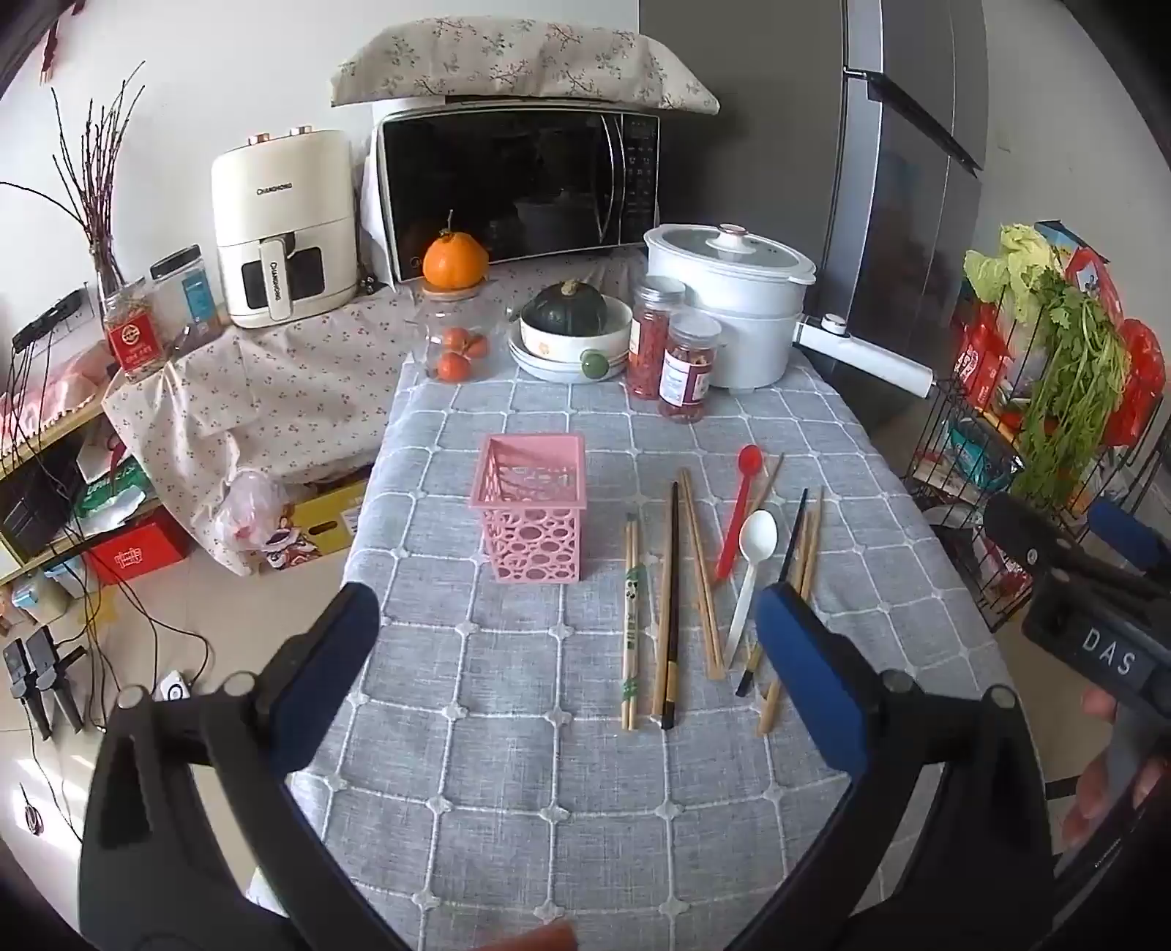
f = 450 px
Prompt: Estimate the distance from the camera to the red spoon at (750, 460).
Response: approx. 18.1 inches

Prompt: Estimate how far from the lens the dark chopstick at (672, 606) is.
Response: approx. 13.0 inches

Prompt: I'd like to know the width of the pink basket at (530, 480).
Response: approx. 2.8 inches

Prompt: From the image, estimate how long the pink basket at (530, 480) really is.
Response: approx. 4.6 inches

